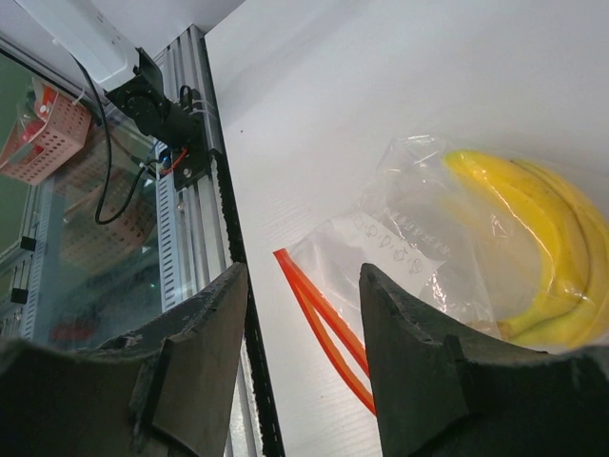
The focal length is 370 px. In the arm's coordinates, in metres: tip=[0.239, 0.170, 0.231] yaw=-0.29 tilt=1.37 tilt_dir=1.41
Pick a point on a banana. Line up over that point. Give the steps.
Banana: at (493, 176)
Spot straight below the gripper: (439, 339)
Gap right in the picture: about 0.072 m
Gap up in the picture: about 0.105 m
Picture right, in the arm's axes = (cos(yaw), sin(yaw)) = (cos(-0.29), sin(-0.29)) = (0.958, -0.286)
Picture up, in the arm's axes = (-sin(yaw), cos(yaw)) = (0.286, 0.958)
Move = gap right * picture right + gap up * picture up = 0.072 * (0.958, -0.286) + 0.105 * (0.286, 0.958) = (0.099, 0.080) m
Target = tip + move = (0.239, 0.170) + (0.099, 0.080) = (0.338, 0.250) m
Distance to move = sqrt(0.099^2 + 0.080^2) = 0.127 m
Lined up before the move (within 0.02 m)? 0.127 >= 0.02, so no
